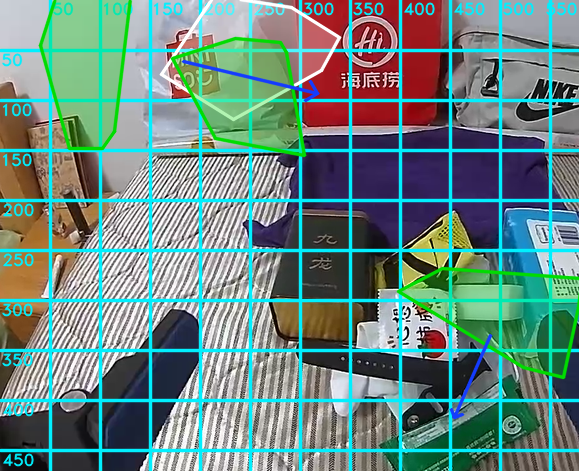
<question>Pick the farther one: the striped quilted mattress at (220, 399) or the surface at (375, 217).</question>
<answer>The surface at (375, 217).</answer>
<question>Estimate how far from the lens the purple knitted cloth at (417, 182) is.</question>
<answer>It's roughly 52.6 cm from the lens.</answer>
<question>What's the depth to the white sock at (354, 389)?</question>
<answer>29.2 cm from the camera.</answer>
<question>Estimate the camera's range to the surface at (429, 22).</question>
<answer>The surface at (429, 22) sits about 52.7 cm away.</answer>
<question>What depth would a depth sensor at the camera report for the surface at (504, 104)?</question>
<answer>Its depth is about 55.8 cm.</answer>
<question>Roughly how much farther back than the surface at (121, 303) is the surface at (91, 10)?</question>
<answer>Something like 24.6 cm.</answer>
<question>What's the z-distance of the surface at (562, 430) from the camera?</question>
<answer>I'd estimate 25.2 cm.</answer>
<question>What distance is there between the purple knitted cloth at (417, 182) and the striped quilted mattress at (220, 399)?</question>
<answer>Somewhere around 37.4 cm.</answer>
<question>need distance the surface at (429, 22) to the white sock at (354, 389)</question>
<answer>roughly 52.6 cm</answer>
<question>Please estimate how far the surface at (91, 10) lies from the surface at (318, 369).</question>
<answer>That's roughly 79.3 cm.</answer>
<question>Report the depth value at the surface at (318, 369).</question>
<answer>Around 34.4 cm.</answer>
